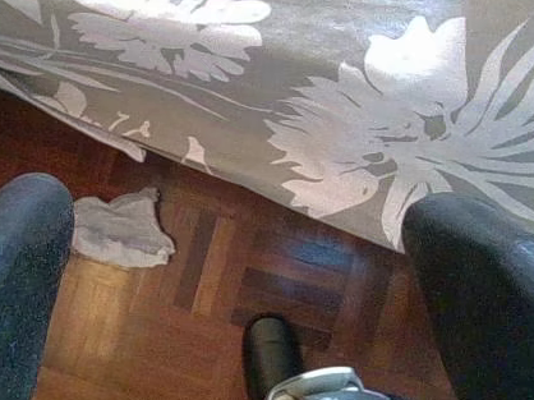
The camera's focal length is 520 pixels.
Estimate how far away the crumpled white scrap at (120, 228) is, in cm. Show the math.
Actual size ≈ 8.8 cm
Edge pixels: (116, 199), (126, 266)
Apparent size = sqrt((126 - 116)^2 + (266 - 199)^2) = 68 px
Distance = focal length * actual size / apparent size = 520 * 8.8 / 68 = 67.3 cm
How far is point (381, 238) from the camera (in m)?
0.367
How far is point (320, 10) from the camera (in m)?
0.254
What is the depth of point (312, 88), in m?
0.288
